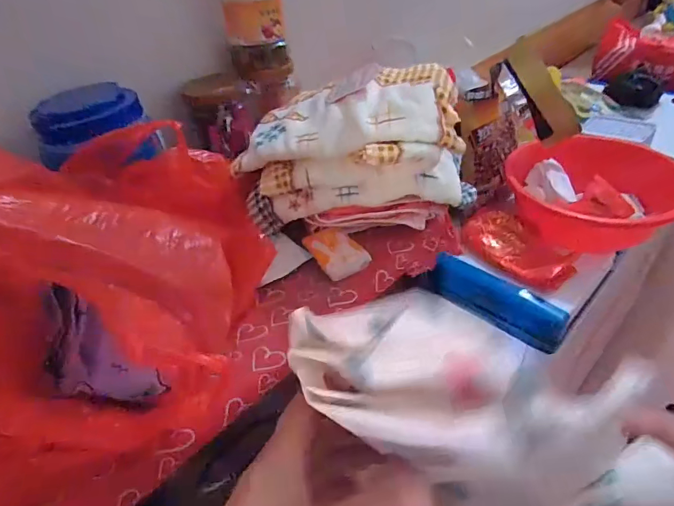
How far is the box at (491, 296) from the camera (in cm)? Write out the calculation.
Opposite edges: (435, 265), (564, 337)
Real size: about 26.9 cm
Apparent size = sqrt((564 - 435)^2 + (337 - 265)^2) = 148 px
Focal length: about 430 px
Depth = focal length * real size / apparent size = 430 * 26.9 / 148 = 78.2 cm
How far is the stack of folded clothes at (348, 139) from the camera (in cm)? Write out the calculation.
Opposite edges: (232, 167), (457, 131)
Real size: about 28.6 cm
Apparent size = sqrt((457 - 232)^2 + (167 - 131)^2) = 228 px
Depth = focal length * real size / apparent size = 430 * 28.6 / 228 = 53.9 cm
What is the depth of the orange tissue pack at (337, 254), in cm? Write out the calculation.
Opposite edges: (320, 230), (354, 274)
Real size: about 6.8 cm
Apparent size = sqrt((354 - 320)^2 + (274 - 230)^2) = 56 px
Depth = focal length * real size / apparent size = 430 * 6.8 / 56 = 52.2 cm
